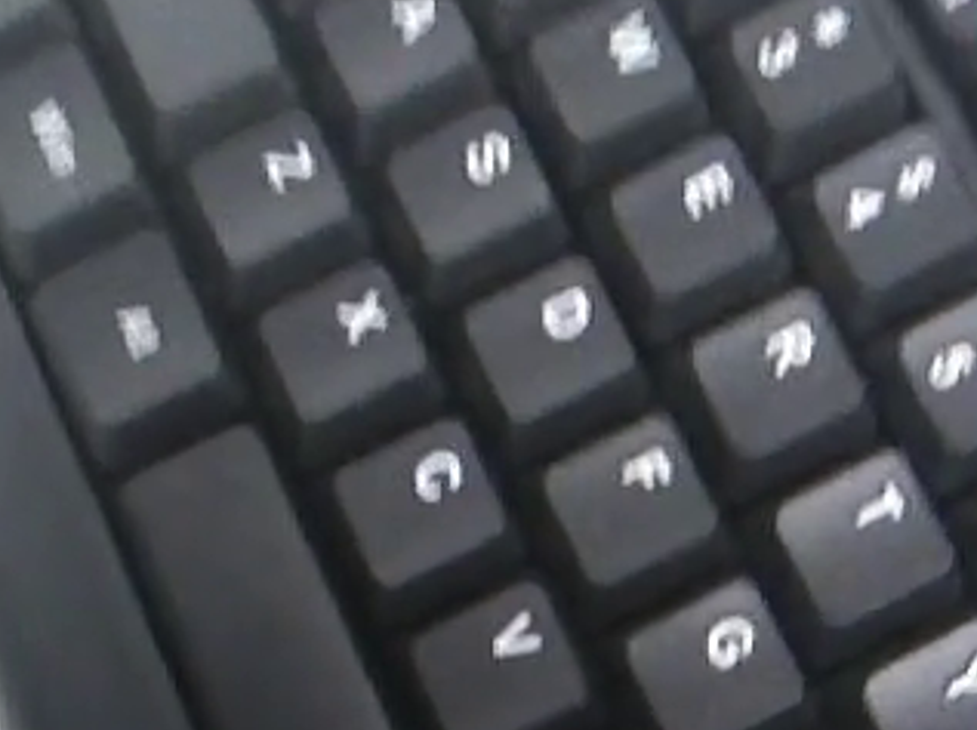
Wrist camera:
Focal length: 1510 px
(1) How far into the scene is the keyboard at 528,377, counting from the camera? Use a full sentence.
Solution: Looking through the camera, the keyboard at 528,377 is about 6.1 inches away.
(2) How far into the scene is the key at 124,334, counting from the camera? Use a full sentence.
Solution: Looking through the camera, the key at 124,334 is about 6.3 inches away.
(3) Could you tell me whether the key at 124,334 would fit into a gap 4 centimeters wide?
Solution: yes
